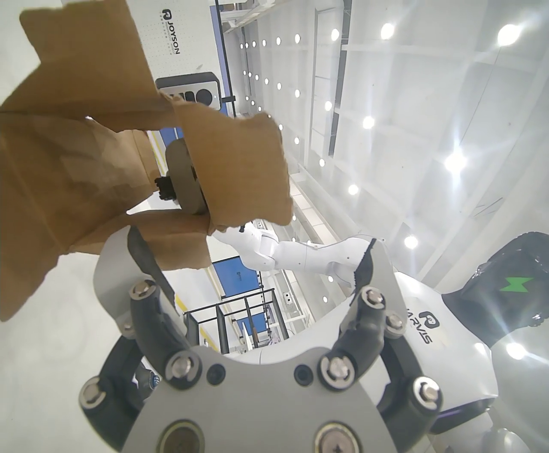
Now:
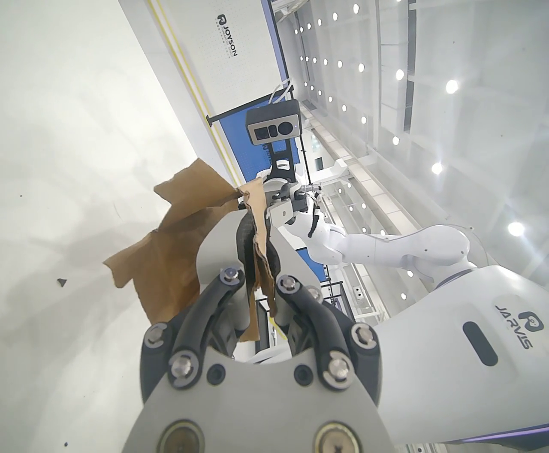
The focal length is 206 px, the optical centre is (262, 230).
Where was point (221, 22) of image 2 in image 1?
[166, 17]
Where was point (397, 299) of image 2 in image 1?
[320, 302]
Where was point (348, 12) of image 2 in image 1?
[290, 40]
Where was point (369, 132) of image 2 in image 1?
[300, 152]
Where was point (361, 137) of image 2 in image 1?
[294, 155]
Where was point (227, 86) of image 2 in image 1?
hidden
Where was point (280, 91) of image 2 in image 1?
[222, 99]
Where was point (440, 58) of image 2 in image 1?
[361, 97]
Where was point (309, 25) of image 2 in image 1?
[254, 43]
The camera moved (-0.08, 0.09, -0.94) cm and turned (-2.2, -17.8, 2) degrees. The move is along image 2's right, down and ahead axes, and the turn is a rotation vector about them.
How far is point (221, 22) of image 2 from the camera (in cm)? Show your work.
Same point in image 1: (166, 17)
Lens distortion: too large to triangulate
Depth ≈ 206.6 cm
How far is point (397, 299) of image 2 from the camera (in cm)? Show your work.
Same point in image 1: (320, 302)
Lens distortion: small
With the camera's turn undone = (320, 302) rotated by (2.2, 17.8, -2) degrees = (400, 300)
Disparity in x = 400 − 397 = 3 px, too small to triangulate
Depth ≈ 503.3 cm
